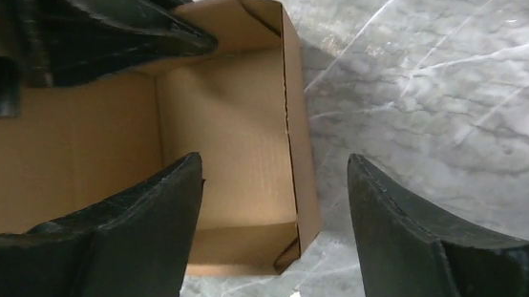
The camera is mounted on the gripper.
The distance from the fingertips to the cardboard at x=83, y=142 is 0.103 metres.
